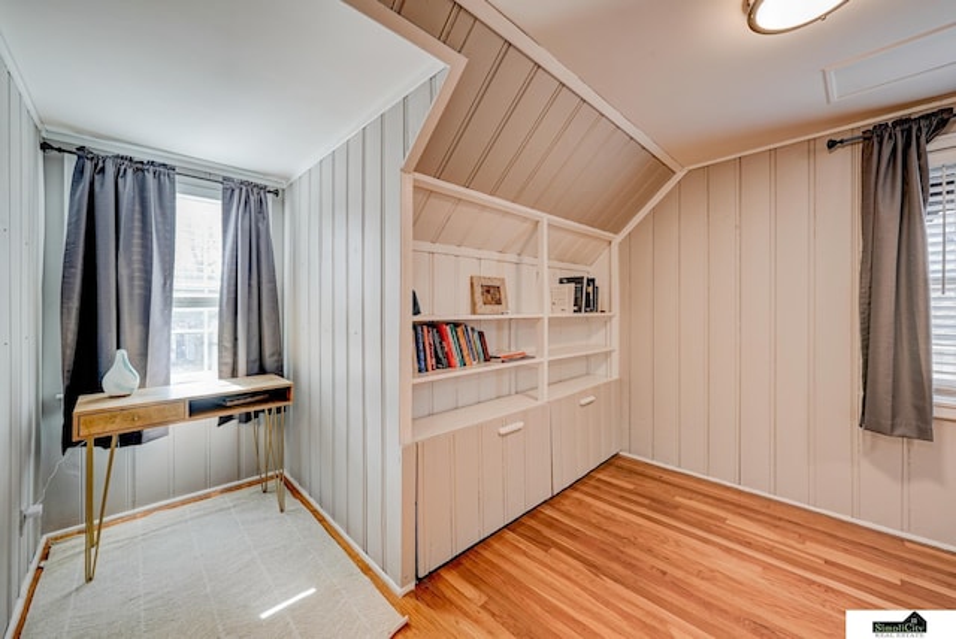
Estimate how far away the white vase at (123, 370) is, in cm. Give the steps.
Endpoints: (120, 348), (120, 396)
Real span ≈ 24.5 cm
Apparent span = 396 − 348 = 48 px
Focal length ≈ 380 px
Distance from the camera = focal length × real span / apparent span = 380 × 24.5 / 48 = 194.0 cm
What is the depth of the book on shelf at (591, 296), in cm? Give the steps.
Endpoints: (592, 277), (590, 312)
Real span ≈ 28.0 cm
Apparent span = √((592 − 590)² + (312 − 277)²) = 35 px
Distance from the camera = focal length × real span / apparent span = 380 × 28.0 / 35 = 304.0 cm
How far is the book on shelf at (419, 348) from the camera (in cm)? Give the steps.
Endpoints: (417, 324), (421, 373)
Real span ≈ 25.0 cm
Apparent span = √((421 − 417)² + (373 − 324)²) = 49 px
Distance from the camera = focal length × real span / apparent span = 380 × 25.0 / 49 = 193.9 cm
